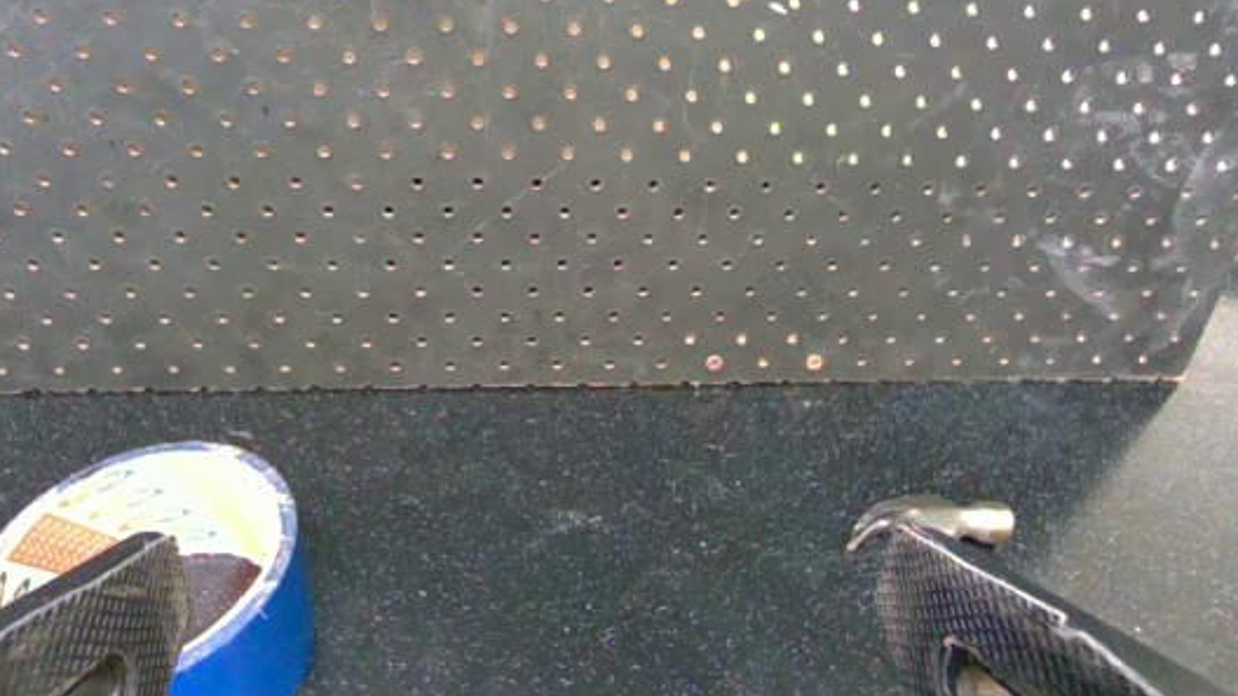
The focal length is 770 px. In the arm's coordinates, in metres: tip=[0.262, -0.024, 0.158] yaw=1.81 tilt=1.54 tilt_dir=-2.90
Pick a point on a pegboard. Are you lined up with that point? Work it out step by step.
Pegboard: at (540, 137)
Spot straight below the gripper: below the image
Error right in the image ≈ -0.002 m
Error up in the image ≈ 0.243 m
Image right, in the arm's axes = (cos(yaw), sin(yaw)) = (cos(1.81), sin(1.81)) = (-0.237, 0.972)
Image up, in the arm's axes = (-sin(yaw), cos(yaw)) = (-0.972, -0.237)
Move = error right × image right + error up × image up = -0.002 × (-0.237, 0.972) + 0.243 × (-0.972, -0.237) = (-0.236, -0.060) m
Target = tip + move = (0.262, -0.024) + (-0.236, -0.060) = (0.026, -0.084) m
Length of the move = √((-0.236)² + (-0.060)²) = 0.244 m
Lined up (within 0.02 m)? 0.244 ≥ 0.02, so no
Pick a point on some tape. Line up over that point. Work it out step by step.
Tape: at (268, 640)
Spot straight below the gripper: below the image
Error right in the image ≈ -0.072 m
Error up in the image ≈ 0.067 m
Image right, in the arm's axes = (cos(yaw), sin(yaw)) = (cos(1.81), sin(1.81)) = (-0.237, 0.972)
Image up, in the arm's axes = (-sin(yaw), cos(yaw)) = (-0.972, -0.237)
Move = error right × image right + error up × image up = -0.072 × (-0.237, 0.972) + 0.067 × (-0.972, -0.237) = (-0.048, -0.086) m
Target = tip + move = (0.262, -0.024) + (-0.048, -0.086) = (0.214, -0.110) m
Length of the move = √((-0.048)² + (-0.086)²) = 0.098 m
Lined up before moving (within 0.02 m)? 0.098 ≥ 0.02, so no
